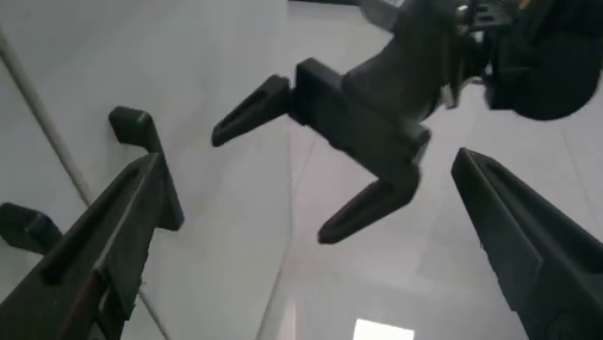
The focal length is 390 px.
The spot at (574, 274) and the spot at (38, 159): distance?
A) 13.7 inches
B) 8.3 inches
B) 8.3 inches
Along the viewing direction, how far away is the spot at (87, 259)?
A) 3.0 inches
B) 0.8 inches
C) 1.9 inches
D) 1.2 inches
A) 3.0 inches
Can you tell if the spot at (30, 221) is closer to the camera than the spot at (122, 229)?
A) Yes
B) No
B) No
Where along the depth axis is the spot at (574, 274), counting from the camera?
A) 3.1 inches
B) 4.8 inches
A) 3.1 inches
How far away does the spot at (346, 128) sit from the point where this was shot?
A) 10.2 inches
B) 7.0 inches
A) 10.2 inches
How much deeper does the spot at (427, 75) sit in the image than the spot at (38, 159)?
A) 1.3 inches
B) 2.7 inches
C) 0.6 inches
B) 2.7 inches
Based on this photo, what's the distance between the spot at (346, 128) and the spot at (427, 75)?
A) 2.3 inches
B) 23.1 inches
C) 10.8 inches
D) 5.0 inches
A) 2.3 inches
